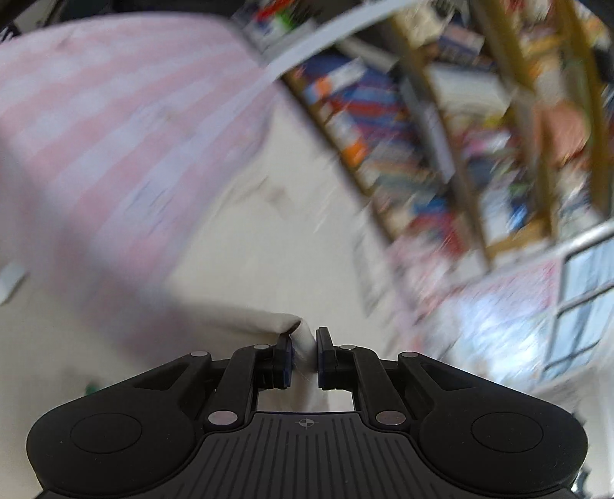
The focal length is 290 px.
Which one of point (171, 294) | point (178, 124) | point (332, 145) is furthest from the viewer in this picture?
point (332, 145)

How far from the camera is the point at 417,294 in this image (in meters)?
0.837

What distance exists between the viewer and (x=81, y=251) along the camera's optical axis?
0.149 m

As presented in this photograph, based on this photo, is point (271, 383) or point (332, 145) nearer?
point (271, 383)

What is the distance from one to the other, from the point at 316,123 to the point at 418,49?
0.324 m

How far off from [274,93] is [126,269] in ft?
1.654

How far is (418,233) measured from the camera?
86.9cm

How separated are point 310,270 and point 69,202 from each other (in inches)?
12.29

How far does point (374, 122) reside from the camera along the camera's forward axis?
676mm

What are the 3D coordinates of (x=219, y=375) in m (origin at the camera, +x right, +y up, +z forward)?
(-0.030, -0.037, 0.087)

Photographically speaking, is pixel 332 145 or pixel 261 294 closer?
pixel 261 294

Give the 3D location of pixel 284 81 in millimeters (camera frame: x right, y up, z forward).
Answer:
(-58, 436, 586)

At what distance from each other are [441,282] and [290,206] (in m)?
0.619

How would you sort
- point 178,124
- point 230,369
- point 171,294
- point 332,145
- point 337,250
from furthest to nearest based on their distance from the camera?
point 332,145, point 337,250, point 178,124, point 171,294, point 230,369

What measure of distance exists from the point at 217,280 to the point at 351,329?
0.269 meters

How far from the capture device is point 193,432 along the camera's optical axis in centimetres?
5.2

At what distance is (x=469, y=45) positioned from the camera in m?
0.468

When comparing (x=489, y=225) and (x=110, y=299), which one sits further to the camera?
(x=489, y=225)

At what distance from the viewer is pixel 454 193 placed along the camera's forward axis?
76.4cm

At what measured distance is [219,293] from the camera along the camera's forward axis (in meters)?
0.247

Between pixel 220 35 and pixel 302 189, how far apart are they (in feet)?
1.202

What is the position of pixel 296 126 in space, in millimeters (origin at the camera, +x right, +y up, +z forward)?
(-24, 286, 551)

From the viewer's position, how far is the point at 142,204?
0.660 feet
